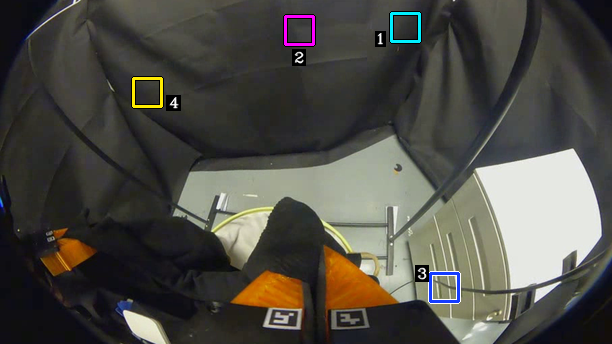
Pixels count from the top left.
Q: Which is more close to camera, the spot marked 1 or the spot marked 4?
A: The spot marked 1.
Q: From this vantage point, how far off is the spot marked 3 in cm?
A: 36.1 cm.
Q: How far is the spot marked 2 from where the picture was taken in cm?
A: 58.6 cm.
